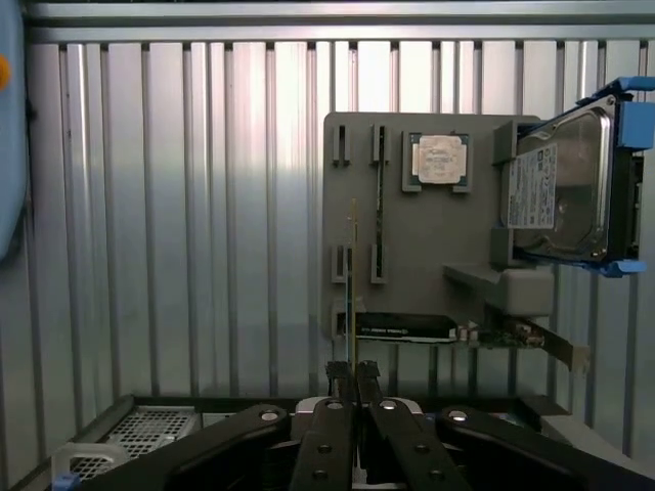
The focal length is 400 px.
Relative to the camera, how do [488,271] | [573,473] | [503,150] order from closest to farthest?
[573,473], [488,271], [503,150]

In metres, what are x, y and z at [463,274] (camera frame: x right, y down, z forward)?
(0.114, 0.020, 0.337)

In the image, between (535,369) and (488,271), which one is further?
(535,369)

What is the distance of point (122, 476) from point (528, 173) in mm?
338

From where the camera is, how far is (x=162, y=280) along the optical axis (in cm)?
39.7

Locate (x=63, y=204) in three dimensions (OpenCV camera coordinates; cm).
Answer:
(-25.8, -4.6, 39.2)

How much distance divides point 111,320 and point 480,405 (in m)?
0.372

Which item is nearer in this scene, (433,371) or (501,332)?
(501,332)

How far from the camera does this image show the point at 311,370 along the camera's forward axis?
400mm

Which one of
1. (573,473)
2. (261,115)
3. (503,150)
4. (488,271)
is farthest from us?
(261,115)

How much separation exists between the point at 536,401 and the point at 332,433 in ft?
1.184

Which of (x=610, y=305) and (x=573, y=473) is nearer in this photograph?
(x=573, y=473)

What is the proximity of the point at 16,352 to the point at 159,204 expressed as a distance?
0.208m

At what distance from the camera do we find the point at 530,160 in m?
0.321

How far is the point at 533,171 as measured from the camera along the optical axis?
316 mm

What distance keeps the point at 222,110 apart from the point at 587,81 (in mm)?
354

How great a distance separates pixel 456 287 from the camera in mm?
386

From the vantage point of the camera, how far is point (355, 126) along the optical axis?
379 millimetres

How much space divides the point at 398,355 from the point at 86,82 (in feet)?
1.335

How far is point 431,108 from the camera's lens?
15.22 inches

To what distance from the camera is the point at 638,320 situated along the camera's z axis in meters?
0.399

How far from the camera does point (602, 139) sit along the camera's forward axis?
0.789 ft

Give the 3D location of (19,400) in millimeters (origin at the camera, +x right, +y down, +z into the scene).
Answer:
(-308, 151, 401)
